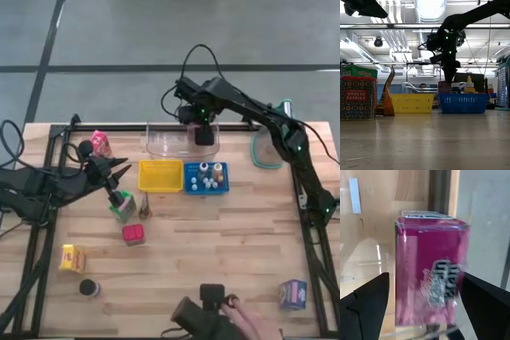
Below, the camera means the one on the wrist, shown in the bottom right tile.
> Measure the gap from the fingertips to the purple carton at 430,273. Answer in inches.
Something like 0.8 inches.
